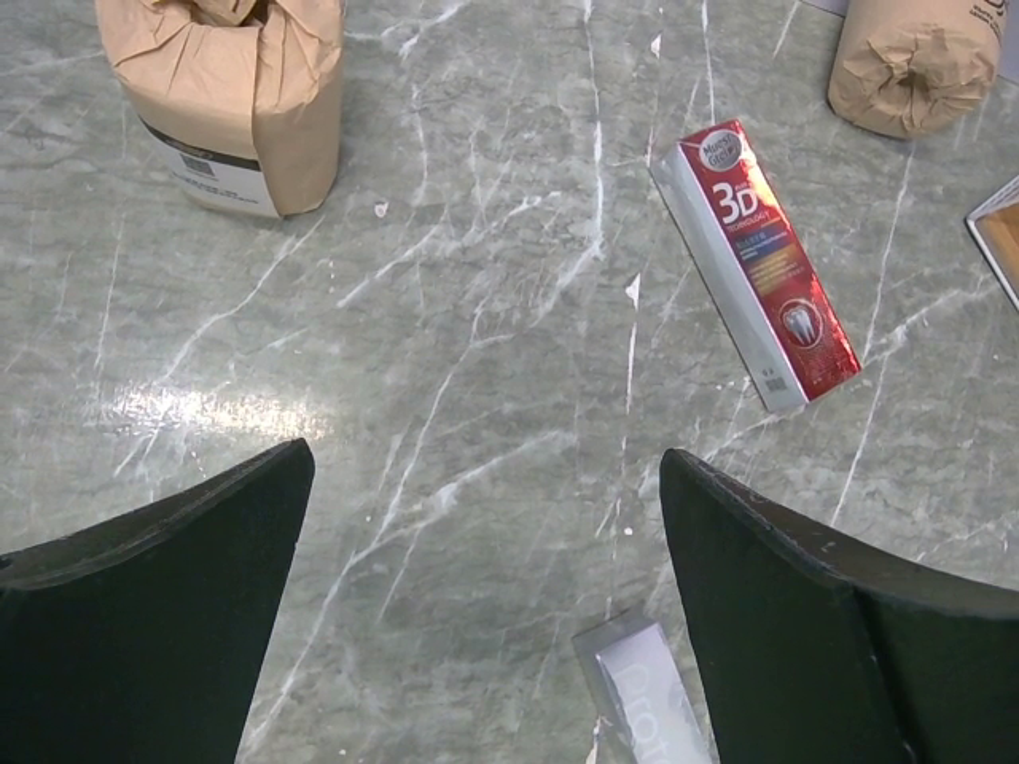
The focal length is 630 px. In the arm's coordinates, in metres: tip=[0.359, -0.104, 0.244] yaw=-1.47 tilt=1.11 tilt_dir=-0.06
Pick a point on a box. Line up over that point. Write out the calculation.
Box: pixel (744, 245)
Spot straight below the gripper: (378, 492)
Gap right in the picture: about 0.227 m
Gap up in the picture: about 0.165 m
Picture right, in the arm's axes = (cos(yaw), sin(yaw)) = (cos(-1.47), sin(-1.47)) = (0.101, -0.995)
Picture up, in the arm's axes = (-sin(yaw), cos(yaw)) = (0.995, 0.101)
Move = gap right * picture right + gap up * picture up = 0.227 * (0.101, -0.995) + 0.165 * (0.995, 0.101) = (0.187, -0.209) m
Goal = tip + move = (0.359, -0.104) + (0.187, -0.209) = (0.546, -0.313) m
Distance to move = sqrt(0.187^2 + (-0.209)^2) = 0.280 m
Already lined up (within 0.02 m)? 0.280 >= 0.02, so no
